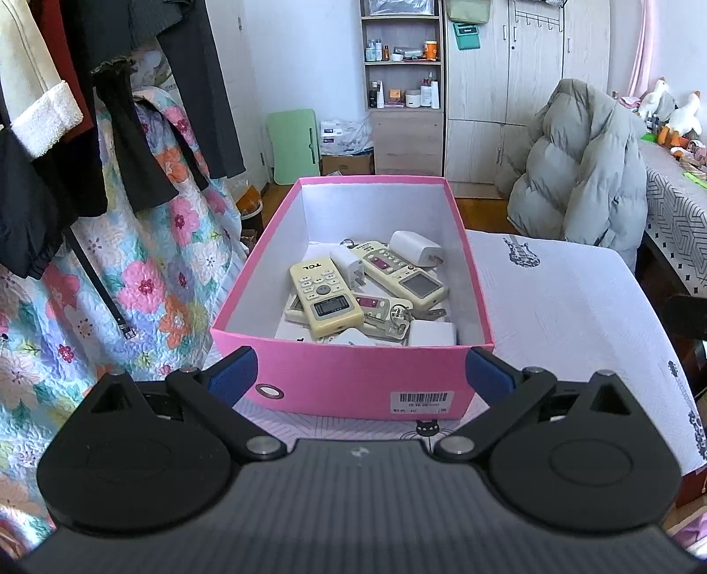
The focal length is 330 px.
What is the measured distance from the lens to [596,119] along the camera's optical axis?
2.261 feet

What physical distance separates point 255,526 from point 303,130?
98.60 inches

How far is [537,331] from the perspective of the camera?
34.3cm

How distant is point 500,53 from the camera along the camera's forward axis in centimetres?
147.5

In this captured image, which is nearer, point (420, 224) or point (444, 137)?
point (420, 224)

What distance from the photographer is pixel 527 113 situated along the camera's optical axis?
5.509 ft

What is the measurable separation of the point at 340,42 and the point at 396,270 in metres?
2.073

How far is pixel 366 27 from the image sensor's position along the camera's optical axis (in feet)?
5.505

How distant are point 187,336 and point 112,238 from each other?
40.8cm

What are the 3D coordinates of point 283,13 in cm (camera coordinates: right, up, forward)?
(-50.6, 175.7, 169.8)

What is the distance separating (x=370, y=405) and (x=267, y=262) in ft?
0.593

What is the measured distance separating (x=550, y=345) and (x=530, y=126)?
1.197 meters

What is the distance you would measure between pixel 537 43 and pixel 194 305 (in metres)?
2.200

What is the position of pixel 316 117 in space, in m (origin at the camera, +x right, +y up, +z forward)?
(-0.298, 1.115, 2.193)

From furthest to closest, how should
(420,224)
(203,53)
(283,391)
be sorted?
(203,53) > (420,224) > (283,391)

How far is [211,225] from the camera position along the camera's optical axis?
3.625 feet

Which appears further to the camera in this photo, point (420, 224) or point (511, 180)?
point (511, 180)

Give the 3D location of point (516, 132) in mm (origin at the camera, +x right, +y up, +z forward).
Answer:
(990, 872, 1766)

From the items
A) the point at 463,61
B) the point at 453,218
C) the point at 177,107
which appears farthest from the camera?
the point at 463,61

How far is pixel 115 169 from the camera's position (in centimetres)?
69.8

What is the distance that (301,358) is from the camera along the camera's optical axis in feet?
0.724

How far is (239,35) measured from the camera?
1717mm

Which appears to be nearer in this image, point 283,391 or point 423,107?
point 283,391
